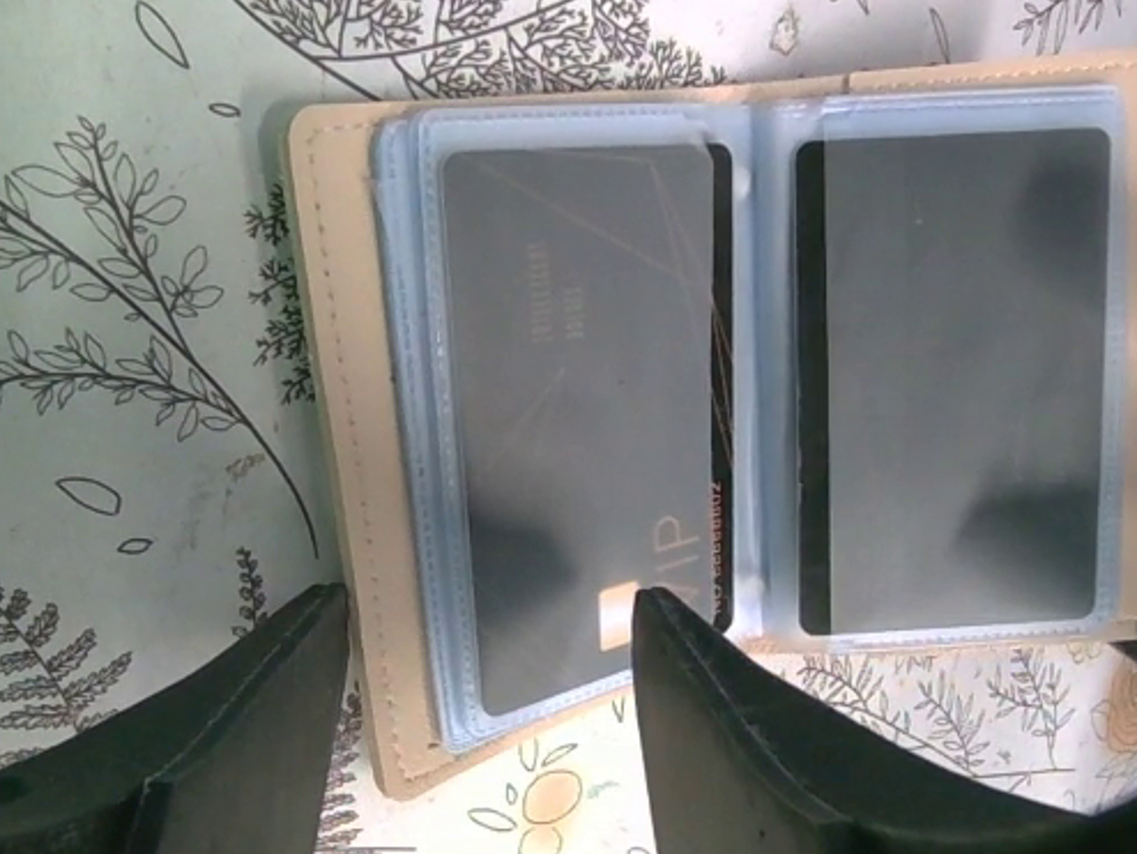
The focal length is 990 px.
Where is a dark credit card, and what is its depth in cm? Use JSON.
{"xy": [590, 226], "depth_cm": 14.5}
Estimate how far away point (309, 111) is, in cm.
13.1
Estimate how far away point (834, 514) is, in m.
0.16
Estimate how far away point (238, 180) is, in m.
0.13
